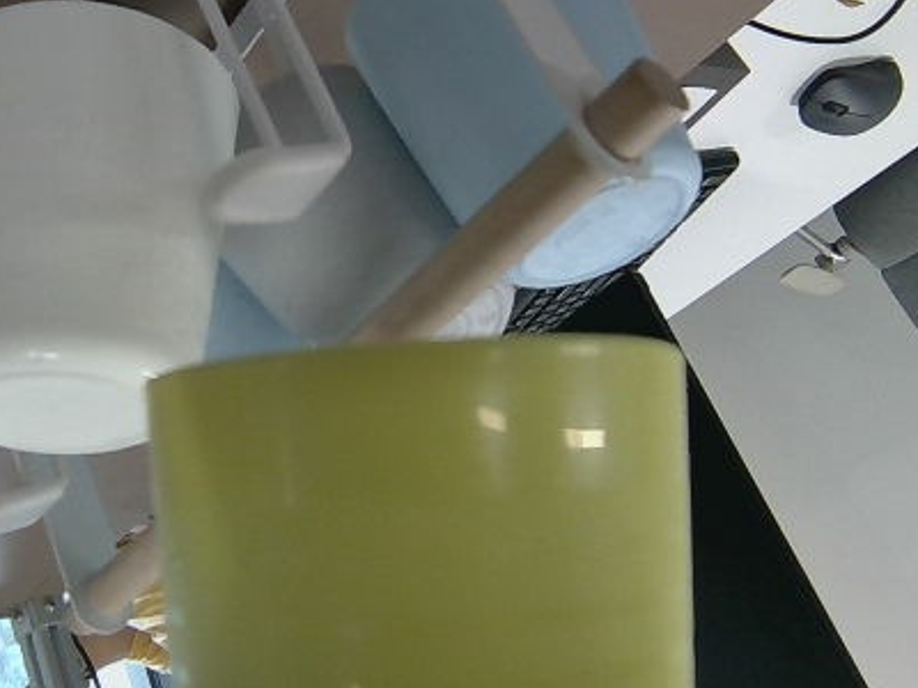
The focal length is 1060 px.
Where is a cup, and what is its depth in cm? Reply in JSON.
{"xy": [425, 540], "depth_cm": 8.6}
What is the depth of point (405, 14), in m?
0.27
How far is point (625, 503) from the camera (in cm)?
9.4
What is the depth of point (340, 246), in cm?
28.5
